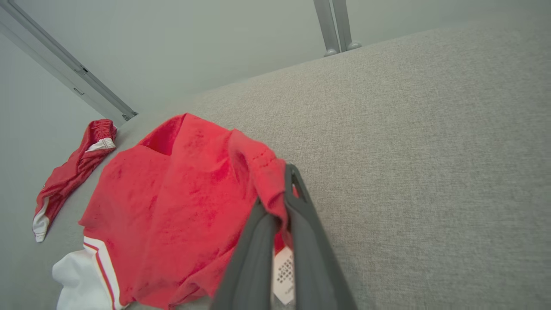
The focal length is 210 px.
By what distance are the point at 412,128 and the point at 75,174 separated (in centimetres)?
60.5

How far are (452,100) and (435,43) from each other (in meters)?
0.120

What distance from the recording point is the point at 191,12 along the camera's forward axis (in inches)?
24.49

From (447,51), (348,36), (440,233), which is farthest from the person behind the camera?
(348,36)

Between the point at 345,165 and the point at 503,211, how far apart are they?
0.111 m

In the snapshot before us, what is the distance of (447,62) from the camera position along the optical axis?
23.3cm

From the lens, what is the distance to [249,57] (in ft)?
2.280

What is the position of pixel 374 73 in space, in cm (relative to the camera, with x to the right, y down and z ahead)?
(12.7, -10.3, 27.0)

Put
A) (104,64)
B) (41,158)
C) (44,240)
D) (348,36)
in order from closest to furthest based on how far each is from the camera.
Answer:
1. (44,240)
2. (348,36)
3. (41,158)
4. (104,64)

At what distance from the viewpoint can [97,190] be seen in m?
0.258

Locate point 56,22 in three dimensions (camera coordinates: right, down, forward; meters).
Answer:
(-0.809, -0.486, 0.727)

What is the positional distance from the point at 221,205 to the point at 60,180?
46.6cm

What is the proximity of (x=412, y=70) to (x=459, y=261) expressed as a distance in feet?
0.681

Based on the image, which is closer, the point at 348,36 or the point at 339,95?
the point at 339,95

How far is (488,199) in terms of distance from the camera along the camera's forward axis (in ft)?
0.462

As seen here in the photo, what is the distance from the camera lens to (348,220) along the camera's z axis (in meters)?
0.169

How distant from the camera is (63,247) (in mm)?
329

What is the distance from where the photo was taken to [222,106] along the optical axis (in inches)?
14.93

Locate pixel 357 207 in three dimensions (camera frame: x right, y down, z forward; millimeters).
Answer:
(66, 44, 173)

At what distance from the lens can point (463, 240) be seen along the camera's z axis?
134 millimetres

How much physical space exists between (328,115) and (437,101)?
0.108 m

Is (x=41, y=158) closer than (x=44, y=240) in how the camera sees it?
No

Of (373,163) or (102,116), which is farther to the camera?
(102,116)
